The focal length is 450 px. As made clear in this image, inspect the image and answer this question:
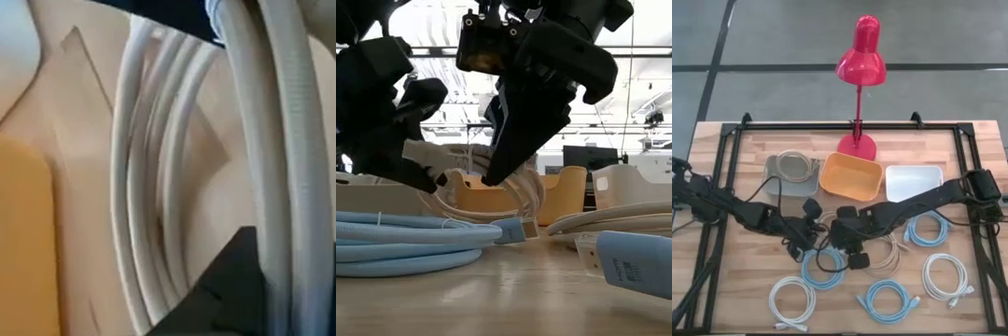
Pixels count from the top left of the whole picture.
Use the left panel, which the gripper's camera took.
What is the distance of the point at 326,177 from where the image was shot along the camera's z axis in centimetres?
7.2

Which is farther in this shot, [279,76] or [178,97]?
[178,97]

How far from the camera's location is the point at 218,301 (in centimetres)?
7.0

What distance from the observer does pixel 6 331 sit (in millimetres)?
199

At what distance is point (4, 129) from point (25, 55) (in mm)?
51

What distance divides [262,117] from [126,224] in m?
0.14

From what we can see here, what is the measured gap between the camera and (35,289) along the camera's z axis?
0.724 feet

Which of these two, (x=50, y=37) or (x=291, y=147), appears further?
(x=50, y=37)

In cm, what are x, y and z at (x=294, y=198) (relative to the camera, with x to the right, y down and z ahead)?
(2.1, 0.5, 7.3)

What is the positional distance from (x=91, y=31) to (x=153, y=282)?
160mm

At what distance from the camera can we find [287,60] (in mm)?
75

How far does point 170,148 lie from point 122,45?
7.8cm

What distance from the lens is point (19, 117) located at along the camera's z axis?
311 mm

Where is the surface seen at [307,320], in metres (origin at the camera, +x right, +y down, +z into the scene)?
(0.023, 0.025, 0.071)

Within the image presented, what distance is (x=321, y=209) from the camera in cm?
7.1

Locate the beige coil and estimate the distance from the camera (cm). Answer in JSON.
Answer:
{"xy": [277, 244], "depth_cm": 7.5}

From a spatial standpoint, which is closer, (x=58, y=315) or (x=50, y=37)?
(x=58, y=315)

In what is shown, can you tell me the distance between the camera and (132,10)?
4.15 inches
